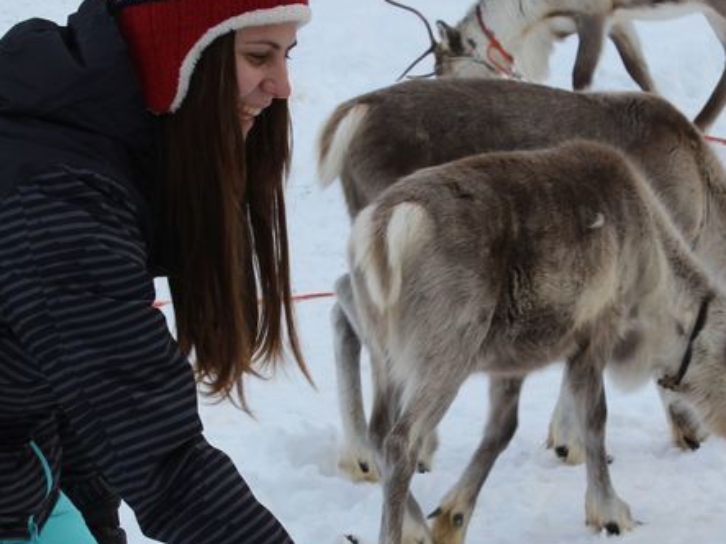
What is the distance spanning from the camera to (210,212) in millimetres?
2556

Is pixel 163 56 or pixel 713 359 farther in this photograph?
pixel 713 359

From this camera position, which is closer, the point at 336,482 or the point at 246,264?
the point at 246,264

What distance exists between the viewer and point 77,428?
226 centimetres

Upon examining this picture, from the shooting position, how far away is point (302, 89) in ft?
36.6

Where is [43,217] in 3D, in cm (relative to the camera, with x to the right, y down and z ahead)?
(-41, -7, 226)

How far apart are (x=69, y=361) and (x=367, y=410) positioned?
15.0 feet

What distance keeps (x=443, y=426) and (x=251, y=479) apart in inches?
38.3

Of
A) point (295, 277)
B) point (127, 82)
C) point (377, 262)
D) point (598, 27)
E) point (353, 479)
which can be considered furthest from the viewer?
point (598, 27)

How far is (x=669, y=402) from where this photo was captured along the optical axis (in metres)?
5.96

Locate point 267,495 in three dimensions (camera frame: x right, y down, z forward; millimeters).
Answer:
(-325, 764, 5826)

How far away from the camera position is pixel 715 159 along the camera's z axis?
659 centimetres

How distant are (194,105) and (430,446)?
378 cm

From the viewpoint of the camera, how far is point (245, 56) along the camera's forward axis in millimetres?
2502

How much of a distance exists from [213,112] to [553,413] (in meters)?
4.23

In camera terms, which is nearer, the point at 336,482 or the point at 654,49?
the point at 336,482

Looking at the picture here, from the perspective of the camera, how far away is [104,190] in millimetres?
2332

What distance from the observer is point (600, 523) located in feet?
18.5

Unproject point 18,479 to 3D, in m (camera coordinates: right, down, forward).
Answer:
(-0.51, 0.31, 2.57)

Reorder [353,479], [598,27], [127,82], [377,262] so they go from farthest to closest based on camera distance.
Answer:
[598,27] > [353,479] > [377,262] > [127,82]

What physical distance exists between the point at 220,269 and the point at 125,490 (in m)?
0.50

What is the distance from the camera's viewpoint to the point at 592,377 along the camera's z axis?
550 centimetres

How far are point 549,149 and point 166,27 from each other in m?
3.32
